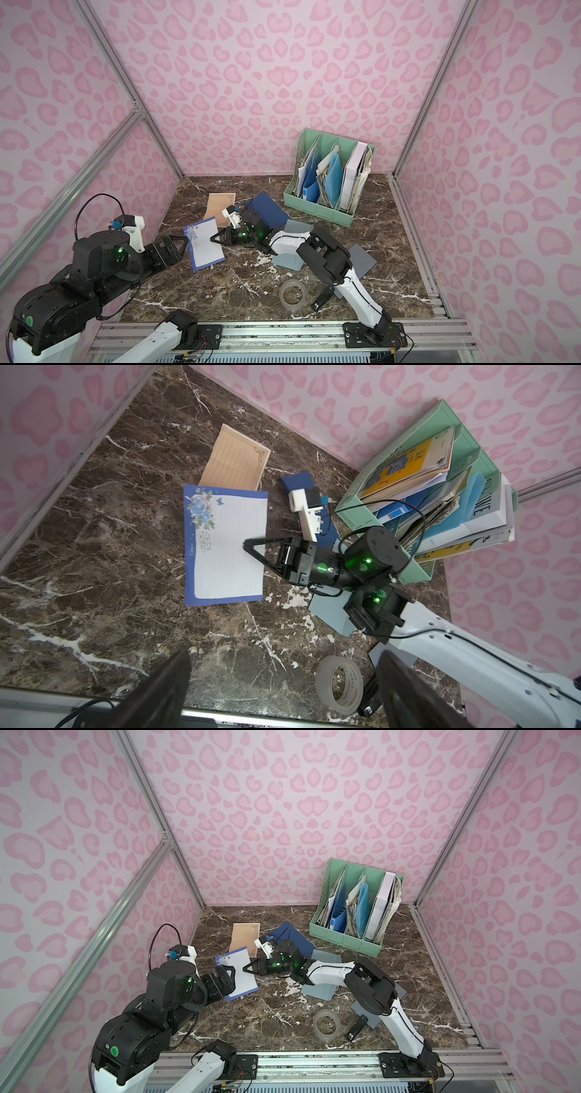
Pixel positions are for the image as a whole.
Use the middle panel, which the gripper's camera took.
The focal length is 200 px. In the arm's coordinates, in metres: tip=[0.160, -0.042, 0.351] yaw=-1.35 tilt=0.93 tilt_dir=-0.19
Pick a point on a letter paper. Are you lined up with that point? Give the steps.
Letter paper: pixel (225, 547)
Spot straight below the gripper: (198, 637)
Gap right in the image ~ 0.010 m
Gap up in the image ~ 0.125 m
Image right, in the arm's axes = (cos(yaw), sin(yaw)) = (cos(-1.35), sin(-1.35)) = (0.219, -0.976)
Image up, in the arm's axes = (-sin(yaw), cos(yaw)) = (0.976, 0.219)
Move = gap right * image right + gap up * image up = 0.010 * (0.219, -0.976) + 0.125 * (0.976, 0.219) = (0.124, 0.018) m
Goal = tip + move = (0.160, -0.042) + (0.124, 0.018) = (0.284, -0.024) m
Distance to move = sqrt(0.124**2 + 0.018**2) = 0.125 m
Lined up (within 0.02 m)? 0.125 >= 0.02, so no
